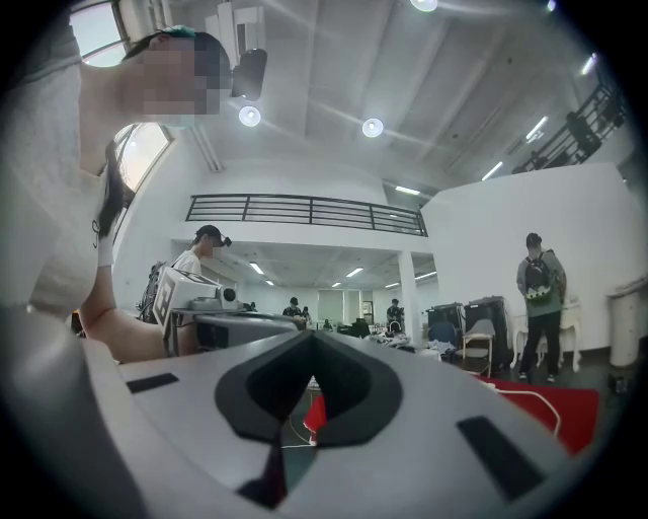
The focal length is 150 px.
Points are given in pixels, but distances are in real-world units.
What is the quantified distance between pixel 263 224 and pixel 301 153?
2.220 meters

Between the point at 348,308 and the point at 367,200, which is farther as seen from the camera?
the point at 348,308

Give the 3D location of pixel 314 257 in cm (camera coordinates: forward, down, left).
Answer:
(361.8, -0.6, 19.2)

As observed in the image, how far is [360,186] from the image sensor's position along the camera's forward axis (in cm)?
358.2

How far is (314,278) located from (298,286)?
826mm

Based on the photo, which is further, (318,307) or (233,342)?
(318,307)

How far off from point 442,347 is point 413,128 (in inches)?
185.80

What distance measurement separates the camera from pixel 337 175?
3576mm

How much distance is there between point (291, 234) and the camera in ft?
9.573

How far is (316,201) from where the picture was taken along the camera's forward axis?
3294mm

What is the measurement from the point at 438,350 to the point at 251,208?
4.091 metres

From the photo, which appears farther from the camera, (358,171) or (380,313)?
(380,313)

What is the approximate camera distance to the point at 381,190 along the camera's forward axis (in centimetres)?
364.2

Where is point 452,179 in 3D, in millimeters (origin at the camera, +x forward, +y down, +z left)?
(3872, -2622, -4338)

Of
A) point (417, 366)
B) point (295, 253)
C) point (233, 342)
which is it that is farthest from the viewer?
point (295, 253)

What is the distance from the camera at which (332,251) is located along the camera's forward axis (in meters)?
3.319

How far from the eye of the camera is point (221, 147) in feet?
10.037

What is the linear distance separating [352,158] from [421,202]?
92.39 inches

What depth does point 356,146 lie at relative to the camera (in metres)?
3.534

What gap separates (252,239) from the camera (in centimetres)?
281.6

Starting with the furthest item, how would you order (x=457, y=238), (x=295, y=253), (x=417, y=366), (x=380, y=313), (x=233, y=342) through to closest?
(x=380, y=313) > (x=295, y=253) > (x=457, y=238) > (x=233, y=342) > (x=417, y=366)

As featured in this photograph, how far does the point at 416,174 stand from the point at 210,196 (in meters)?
5.535

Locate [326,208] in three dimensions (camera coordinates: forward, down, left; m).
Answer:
(3.282, -1.104, -0.090)
